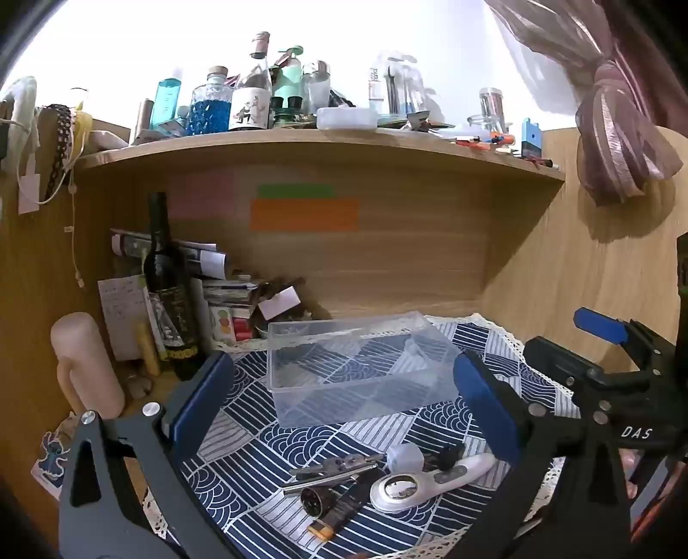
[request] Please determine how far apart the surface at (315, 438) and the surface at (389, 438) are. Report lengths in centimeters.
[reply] Approximately 8.8 centimeters
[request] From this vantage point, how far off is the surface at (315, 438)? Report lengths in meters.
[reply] Approximately 0.268 meters
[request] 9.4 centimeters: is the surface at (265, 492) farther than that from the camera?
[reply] Yep
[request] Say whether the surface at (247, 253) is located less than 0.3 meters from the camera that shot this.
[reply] Nope
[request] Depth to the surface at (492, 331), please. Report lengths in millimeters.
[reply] Approximately 476 millimeters
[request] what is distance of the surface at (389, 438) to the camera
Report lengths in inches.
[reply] Approximately 10.8 inches
